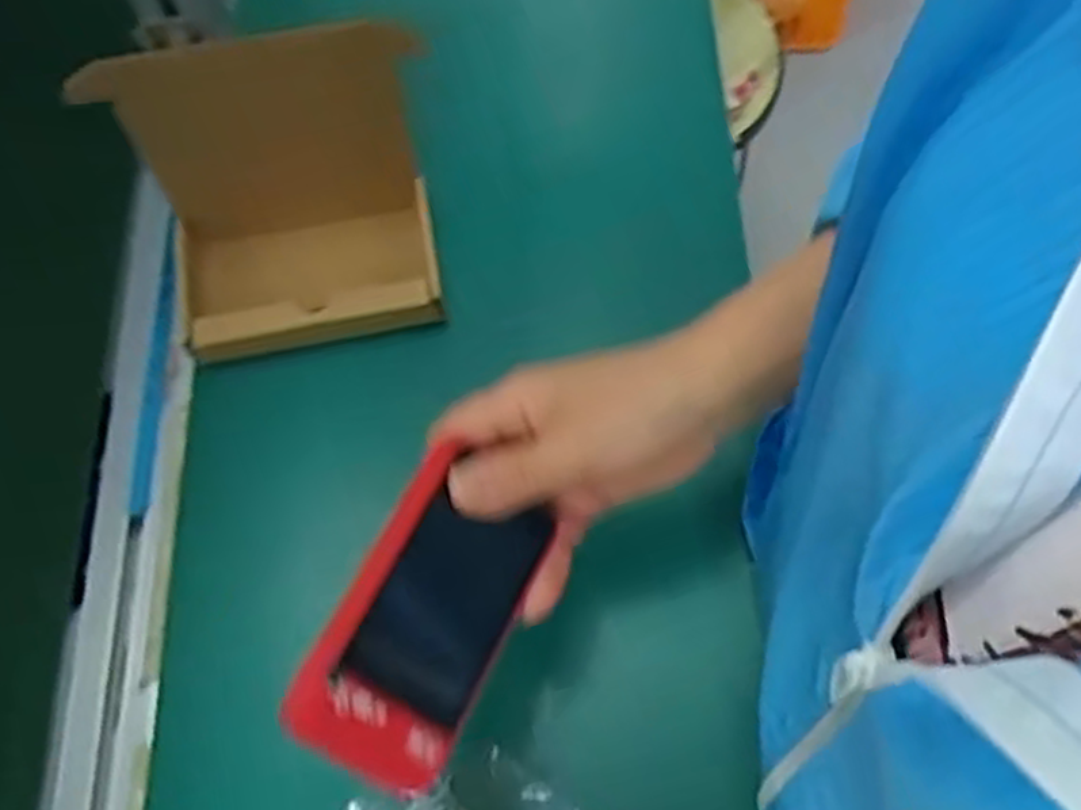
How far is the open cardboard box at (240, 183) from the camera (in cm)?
50.6
